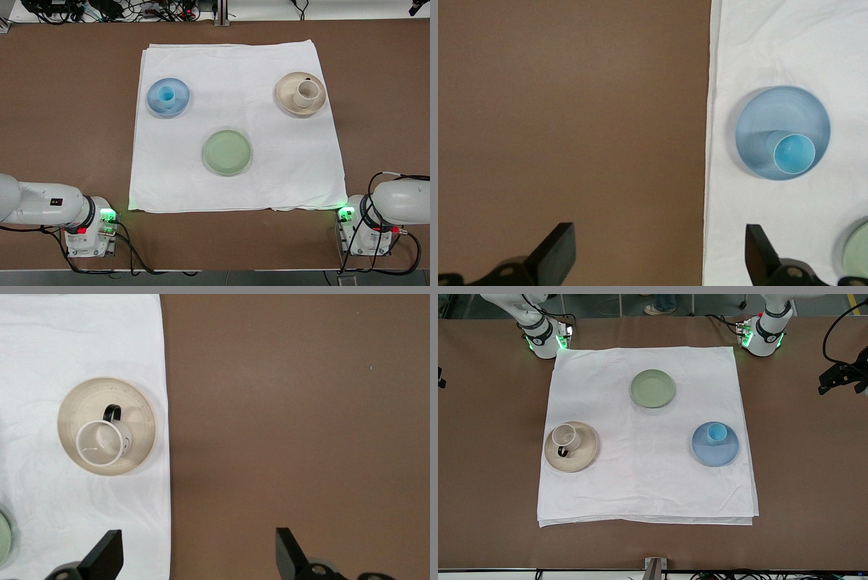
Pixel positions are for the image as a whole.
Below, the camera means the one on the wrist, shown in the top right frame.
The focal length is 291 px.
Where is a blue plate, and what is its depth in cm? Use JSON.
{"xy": [766, 109], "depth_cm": 59.7}
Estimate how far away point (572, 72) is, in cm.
59.2
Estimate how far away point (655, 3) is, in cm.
57.1
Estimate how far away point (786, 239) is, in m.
0.647
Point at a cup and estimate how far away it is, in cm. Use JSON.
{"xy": [793, 153], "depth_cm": 56.6}
